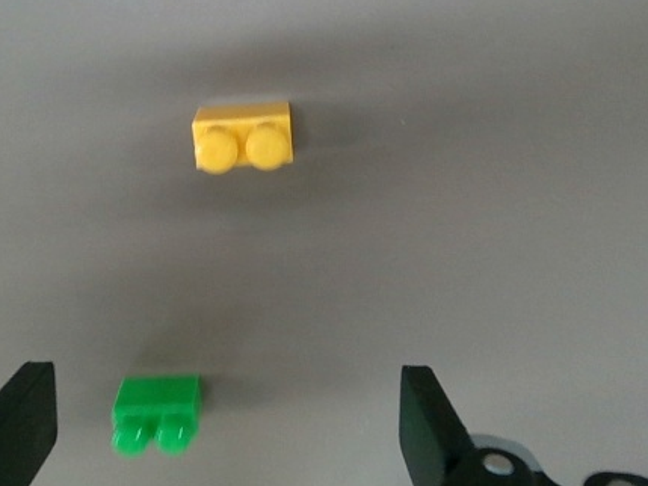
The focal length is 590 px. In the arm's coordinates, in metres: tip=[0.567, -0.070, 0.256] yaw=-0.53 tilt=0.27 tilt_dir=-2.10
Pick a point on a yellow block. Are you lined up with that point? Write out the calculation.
Yellow block: pixel (230, 135)
Where the gripper would land: (249, 140)
Error right in the image ≈ -0.012 m
Error up in the image ≈ 0.002 m
Image right, in the arm's axes = (cos(yaw), sin(yaw)) = (cos(-0.53), sin(-0.53)) = (0.863, -0.506)
Image up, in the arm's axes = (-sin(yaw), cos(yaw)) = (0.506, 0.863)
Move = error right · image right + error up · image up = -0.012 · (0.863, -0.506) + 0.002 · (0.506, 0.863) = (-0.009, 0.008) m
Target = tip + move = (0.567, -0.070) + (-0.009, 0.008) = (0.558, -0.062) m
Distance to move = √((-0.009)² + 0.008²) = 0.012 m
Lined up (within 0.02 m)? 0.012 < 0.02, so yes
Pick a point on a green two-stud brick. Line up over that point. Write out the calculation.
Green two-stud brick: pixel (157, 408)
Where the gripper would land: (249, 140)
Error right in the image ≈ -0.078 m
Error up in the image ≈ -0.219 m
Image right, in the arm's axes = (cos(yaw), sin(yaw)) = (cos(-0.53), sin(-0.53)) = (0.863, -0.506)
Image up, in the arm's axes = (-sin(yaw), cos(yaw)) = (0.506, 0.863)
Move = error right · image right + error up · image up = -0.078 · (0.863, -0.506) + (-0.219) · (0.506, 0.863) = (-0.178, -0.150) m
Target = tip + move = (0.567, -0.070) + (-0.178, -0.150) = (0.389, -0.220) m
Distance to move = √((-0.178)² + (-0.150)²) = 0.233 m
Lined up already (within 0.02 m)? 0.233 ≥ 0.02, so no
